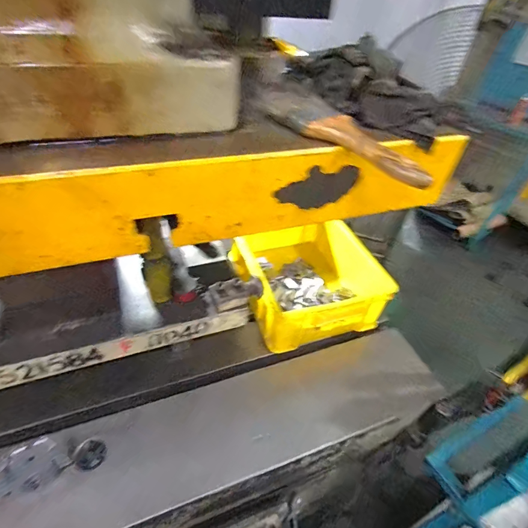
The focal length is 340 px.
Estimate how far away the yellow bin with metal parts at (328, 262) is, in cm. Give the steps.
Edge pixels: (254, 319), (396, 282)
Real size ≈ 33.6 cm
Size in the image = √((396 - 254)² + (319 - 282)²) = 147 px
Depth = focal length · real size / size in the image = 340 · 33.6 / 147 = 77.7 cm
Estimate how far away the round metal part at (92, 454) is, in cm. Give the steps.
Edge pixels: (72, 454), (106, 454)
Real size ≈ 5.3 cm
Size in the image = 106 - 72 = 34 px
Depth = focal length · real size / size in the image = 340 · 5.3 / 34 = 53.0 cm
